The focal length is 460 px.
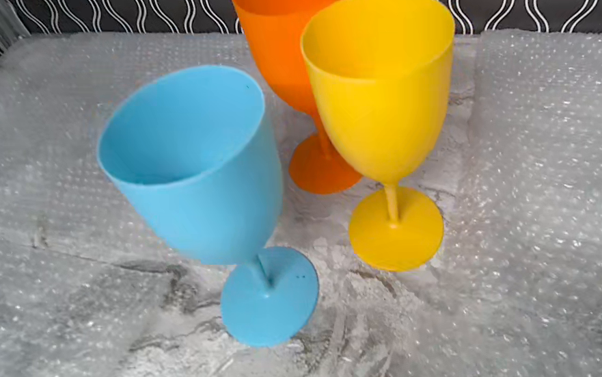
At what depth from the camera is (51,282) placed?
40.9 cm

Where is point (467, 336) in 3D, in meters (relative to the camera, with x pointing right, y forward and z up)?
(0.111, 0.302, -0.091)

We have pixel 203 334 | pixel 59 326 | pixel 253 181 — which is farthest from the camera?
pixel 59 326

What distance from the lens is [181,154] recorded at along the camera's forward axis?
0.930 ft

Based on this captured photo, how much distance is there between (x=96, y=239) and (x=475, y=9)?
45.2 cm

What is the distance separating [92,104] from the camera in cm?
56.8

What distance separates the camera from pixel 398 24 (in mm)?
271

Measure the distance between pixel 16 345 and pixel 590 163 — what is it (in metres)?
0.475

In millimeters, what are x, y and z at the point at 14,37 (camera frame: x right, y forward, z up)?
(-468, 789, 235)

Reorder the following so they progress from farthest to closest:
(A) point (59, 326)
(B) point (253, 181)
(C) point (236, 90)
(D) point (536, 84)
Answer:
(D) point (536, 84), (A) point (59, 326), (C) point (236, 90), (B) point (253, 181)

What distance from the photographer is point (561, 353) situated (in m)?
0.282

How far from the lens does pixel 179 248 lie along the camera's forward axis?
0.258 m

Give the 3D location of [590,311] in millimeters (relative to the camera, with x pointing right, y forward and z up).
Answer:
(192, 293, -75)

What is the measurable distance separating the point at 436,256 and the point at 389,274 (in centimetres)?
3.8

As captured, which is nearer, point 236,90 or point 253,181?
point 253,181

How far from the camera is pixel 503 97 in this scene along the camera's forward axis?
430 mm

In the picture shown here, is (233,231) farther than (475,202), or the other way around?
(475,202)

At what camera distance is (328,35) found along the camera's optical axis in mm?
272

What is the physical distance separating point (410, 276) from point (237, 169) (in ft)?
0.572

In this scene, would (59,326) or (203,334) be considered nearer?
(203,334)

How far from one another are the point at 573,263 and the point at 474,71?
0.724ft

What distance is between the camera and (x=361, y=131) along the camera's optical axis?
9.73 inches

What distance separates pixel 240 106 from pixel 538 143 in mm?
273
